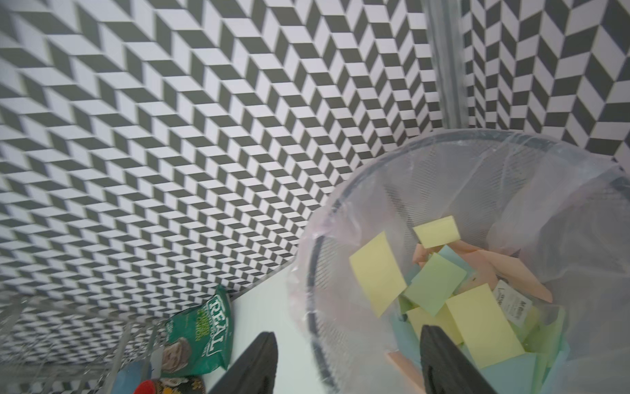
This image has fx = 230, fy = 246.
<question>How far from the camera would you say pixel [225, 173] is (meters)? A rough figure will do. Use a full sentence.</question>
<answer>Pixel [225, 173] sits 0.39 m from the camera.</answer>
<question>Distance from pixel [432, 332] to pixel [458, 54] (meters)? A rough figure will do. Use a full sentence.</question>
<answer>The distance separating pixel [458, 54] and pixel [432, 332] is roughly 0.37 m.</answer>
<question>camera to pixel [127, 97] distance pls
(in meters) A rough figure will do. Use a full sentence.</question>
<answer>The distance between the camera and pixel [127, 97] comes out to 0.29 m.</answer>
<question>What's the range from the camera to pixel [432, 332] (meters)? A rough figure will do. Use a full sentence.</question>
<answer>The z-distance from the camera to pixel [432, 332] is 0.08 m.</answer>
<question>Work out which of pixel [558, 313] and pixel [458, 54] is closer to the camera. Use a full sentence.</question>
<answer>Comparing pixel [558, 313] and pixel [458, 54], the smaller distance from the camera belongs to pixel [558, 313].</answer>
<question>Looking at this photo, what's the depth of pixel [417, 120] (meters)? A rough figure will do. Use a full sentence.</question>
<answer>The z-distance from the camera to pixel [417, 120] is 0.41 m.</answer>
